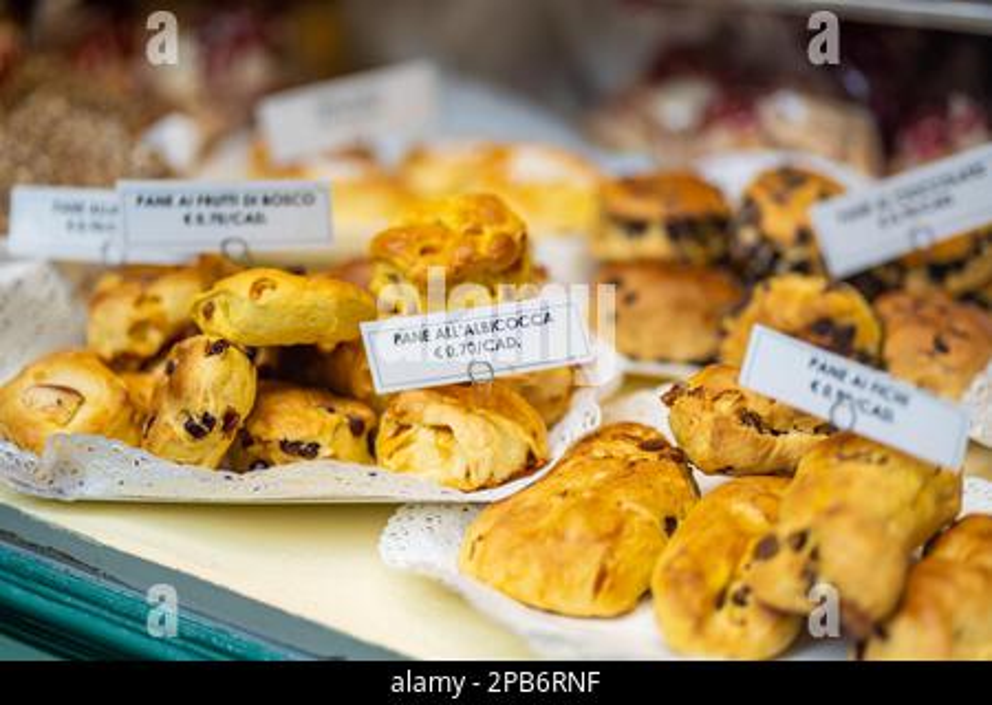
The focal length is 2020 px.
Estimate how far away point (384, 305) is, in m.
0.889
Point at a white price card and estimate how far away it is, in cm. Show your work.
Position in the image: (477, 344)
Edge pixels: (369, 358), (587, 329)
Apparent size = sqrt((587 - 369)^2 + (358 - 329)^2) = 220 px
Physical size: about 9.3 cm
Depth = focal length * physical size / apparent size = 2020 * 9.3 / 220 = 85.4 cm
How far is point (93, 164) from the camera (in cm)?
110.0
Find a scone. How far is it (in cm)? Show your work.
Position in the image: (585, 525)
Edge pixels: (488, 584), (684, 463)
Apparent size = sqrt((684 - 488)^2 + (584 - 463)^2) = 230 px
Physical size: about 9.0 cm
Depth = focal length * physical size / apparent size = 2020 * 9.0 / 230 = 79.0 cm
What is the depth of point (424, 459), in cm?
84.8
